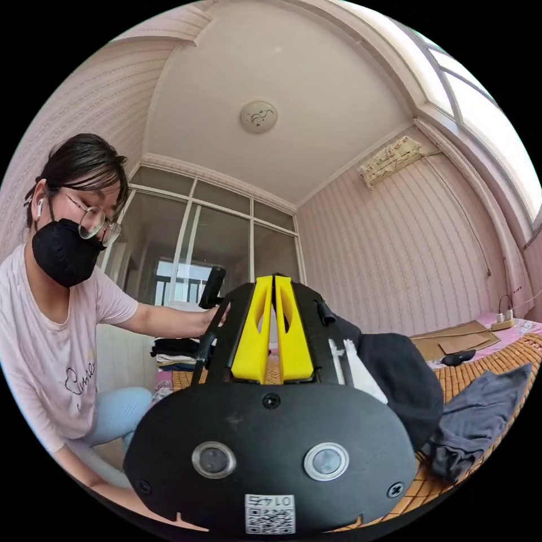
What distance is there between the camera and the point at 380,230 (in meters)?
1.835

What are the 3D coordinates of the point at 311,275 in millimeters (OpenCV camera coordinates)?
(733, 17, 2780)

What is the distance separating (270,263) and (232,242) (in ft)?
2.431

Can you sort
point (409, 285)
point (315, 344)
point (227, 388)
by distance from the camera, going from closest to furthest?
point (227, 388) < point (315, 344) < point (409, 285)

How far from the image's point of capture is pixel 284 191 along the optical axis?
9.703 ft

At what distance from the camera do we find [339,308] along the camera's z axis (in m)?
2.249

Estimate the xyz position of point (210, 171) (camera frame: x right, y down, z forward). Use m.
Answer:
(-1.091, -1.855, 2.369)

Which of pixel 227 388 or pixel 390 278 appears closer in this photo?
pixel 227 388

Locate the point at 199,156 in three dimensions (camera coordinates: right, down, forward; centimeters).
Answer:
(-122.2, -201.0, 207.6)

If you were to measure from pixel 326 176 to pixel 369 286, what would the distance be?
216.3 cm

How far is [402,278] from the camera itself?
5.093 feet

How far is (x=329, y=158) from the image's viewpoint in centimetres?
221.6

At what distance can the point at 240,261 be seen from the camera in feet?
7.756

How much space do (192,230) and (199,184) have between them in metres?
0.939

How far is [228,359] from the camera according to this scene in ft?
0.200

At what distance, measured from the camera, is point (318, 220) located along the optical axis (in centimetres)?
280.4

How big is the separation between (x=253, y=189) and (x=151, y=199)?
184.1 centimetres

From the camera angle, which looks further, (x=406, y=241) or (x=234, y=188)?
(x=234, y=188)

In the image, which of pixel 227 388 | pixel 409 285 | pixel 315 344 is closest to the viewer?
pixel 227 388

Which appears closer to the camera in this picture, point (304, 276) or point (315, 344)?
point (315, 344)

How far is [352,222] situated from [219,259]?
6.909 feet

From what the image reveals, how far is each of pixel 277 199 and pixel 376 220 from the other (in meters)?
1.976

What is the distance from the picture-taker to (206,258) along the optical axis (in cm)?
210.3
